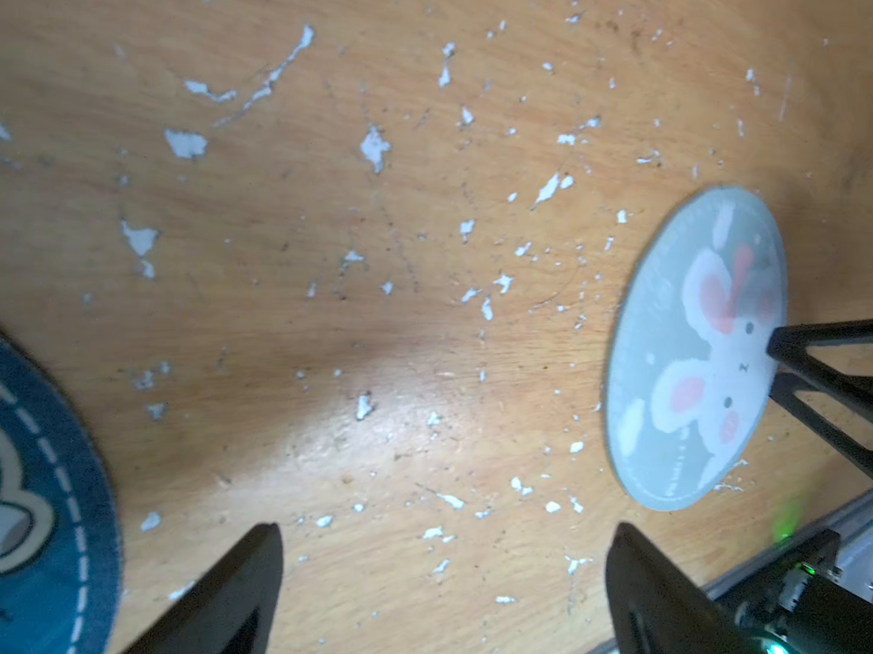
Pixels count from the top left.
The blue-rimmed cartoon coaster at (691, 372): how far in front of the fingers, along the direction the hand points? around 123 mm
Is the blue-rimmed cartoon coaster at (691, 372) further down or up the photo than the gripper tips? up
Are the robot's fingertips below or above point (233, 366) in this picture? below
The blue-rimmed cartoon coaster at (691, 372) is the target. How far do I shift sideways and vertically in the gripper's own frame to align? right: 149 mm and down: 40 mm
